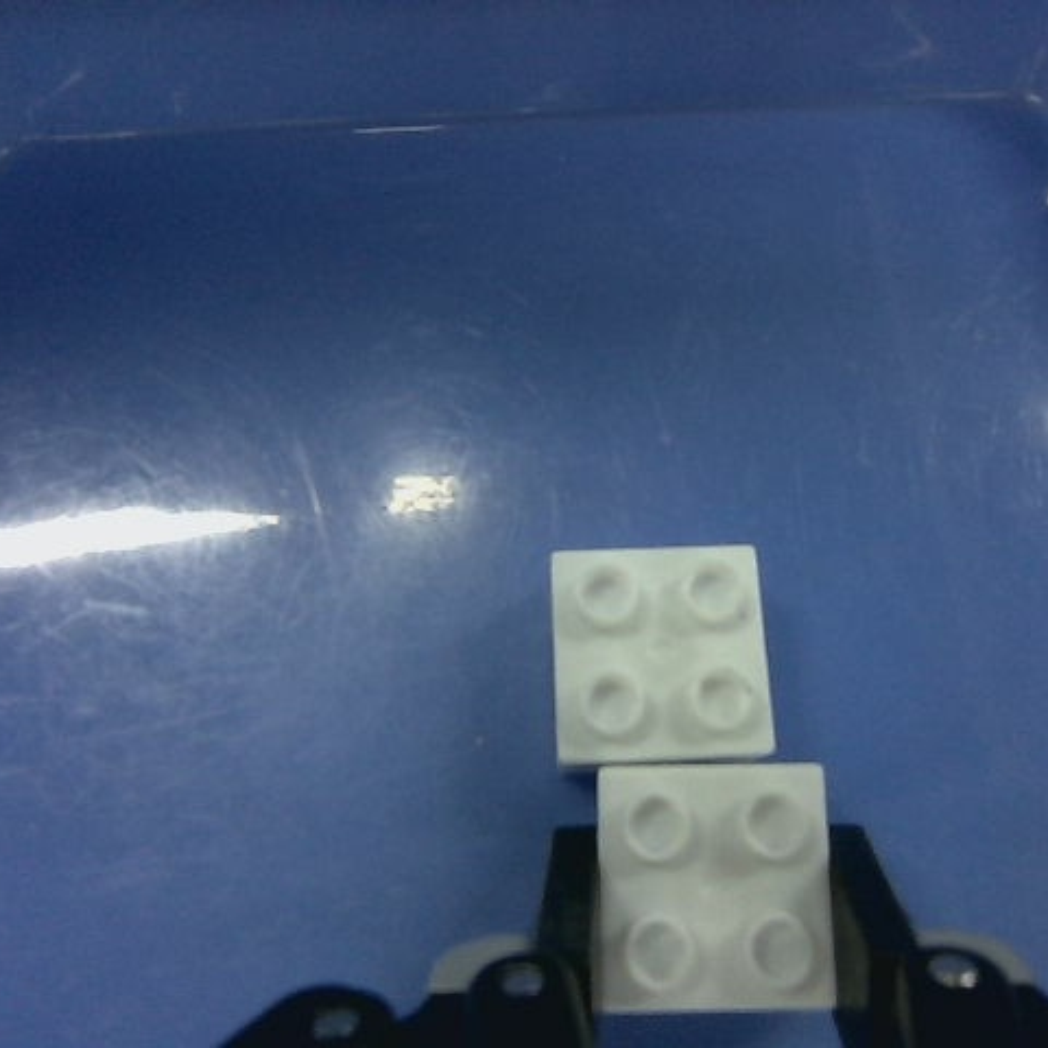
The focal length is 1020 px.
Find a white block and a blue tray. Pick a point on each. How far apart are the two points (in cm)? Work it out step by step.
White block: at (712, 922), depth ≈ 14.0 cm
Blue tray: at (374, 306), depth ≈ 18.9 cm
Offset across the image ≈ 11.2 cm
Depth offset = 18.9 - 14.0 = 4.9 cm
Distance = √(offset across the image² + depth offset²) = √(11.2² + 4.9²) = 12.2 cm
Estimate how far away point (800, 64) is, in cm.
20.6
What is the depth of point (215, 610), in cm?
17.0
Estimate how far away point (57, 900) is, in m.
0.154
